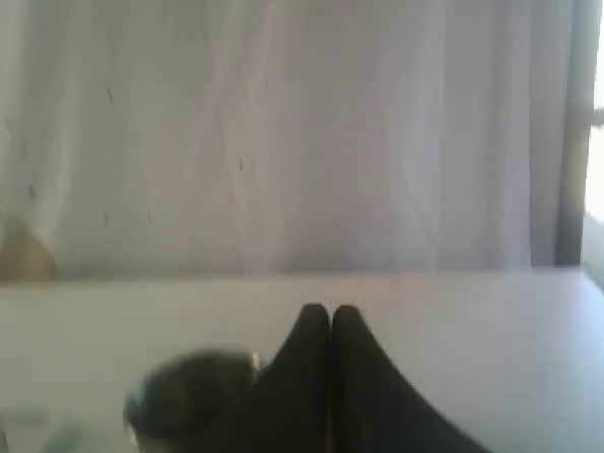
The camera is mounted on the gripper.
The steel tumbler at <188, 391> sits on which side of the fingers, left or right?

left

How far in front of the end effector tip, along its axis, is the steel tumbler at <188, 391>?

8.3 in

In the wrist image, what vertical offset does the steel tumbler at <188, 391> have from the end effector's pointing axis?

down by 7.0 in

